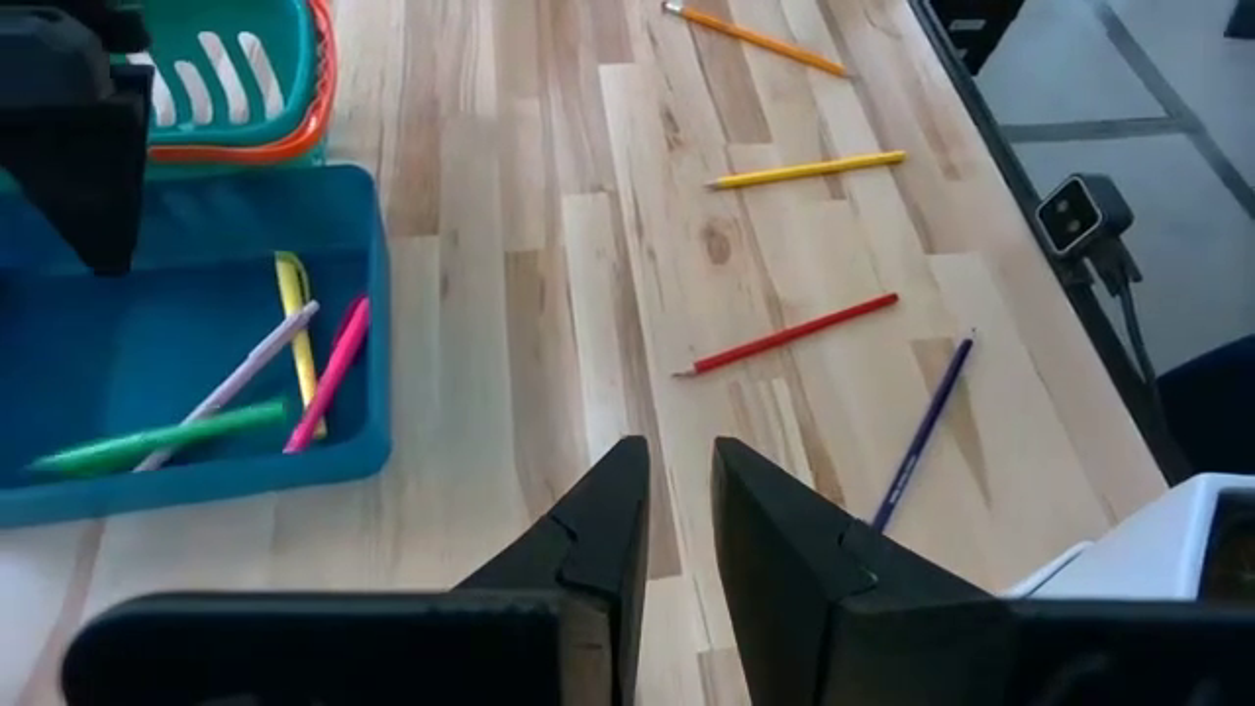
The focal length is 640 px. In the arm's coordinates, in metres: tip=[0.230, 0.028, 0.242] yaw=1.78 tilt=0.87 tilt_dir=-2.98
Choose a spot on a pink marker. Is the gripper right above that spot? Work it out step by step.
Pink marker: at (350, 340)
Where the gripper would land: (627, 639)
Error right in the picture ≈ -0.175 m
Error up in the picture ≈ 0.169 m
Picture right, in the arm's axes = (cos(yaw), sin(yaw)) = (cos(1.78), sin(1.78)) = (-0.208, 0.978)
Picture up, in the arm's axes = (-sin(yaw), cos(yaw)) = (-0.978, -0.208)
Move = error right · picture right + error up · picture up = -0.175 · (-0.208, 0.978) + 0.169 · (-0.978, -0.208) = (-0.129, -0.206) m
New position = tip + move = (0.230, 0.028) + (-0.129, -0.206) = (0.101, -0.178) m
Distance to move = √((-0.129)² + (-0.206)²) = 0.243 m
Lined up (within 0.02 m)? 0.243 ≥ 0.02, so no
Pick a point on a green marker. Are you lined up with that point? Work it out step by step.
Green marker: at (93, 459)
Where the gripper would land: (627, 639)
Error right in the picture ≈ -0.300 m
Error up in the picture ≈ 0.088 m
Picture right, in the arm's axes = (cos(yaw), sin(yaw)) = (cos(1.78), sin(1.78)) = (-0.208, 0.978)
Picture up, in the arm's axes = (-sin(yaw), cos(yaw)) = (-0.978, -0.208)
Move = error right · picture right + error up · picture up = -0.300 · (-0.208, 0.978) + 0.088 · (-0.978, -0.208) = (-0.024, -0.312) m
New position = tip + move = (0.230, 0.028) + (-0.024, -0.312) = (0.206, -0.284) m
Distance to move = √((-0.024)² + (-0.312)²) = 0.313 m
Lined up (within 0.02 m)? 0.313 ≥ 0.02, so no
